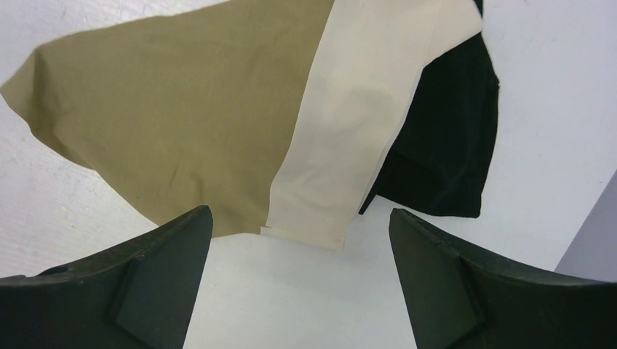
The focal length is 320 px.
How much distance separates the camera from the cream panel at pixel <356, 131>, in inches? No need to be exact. The depth is 9in.
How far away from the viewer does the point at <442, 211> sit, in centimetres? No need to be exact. Looks like 28cm.
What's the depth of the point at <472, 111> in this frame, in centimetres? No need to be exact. Roughly 26cm from the viewpoint.
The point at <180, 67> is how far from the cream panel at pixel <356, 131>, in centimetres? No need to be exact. Looks like 13cm.
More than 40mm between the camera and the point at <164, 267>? Yes.
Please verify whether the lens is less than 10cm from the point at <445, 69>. No.
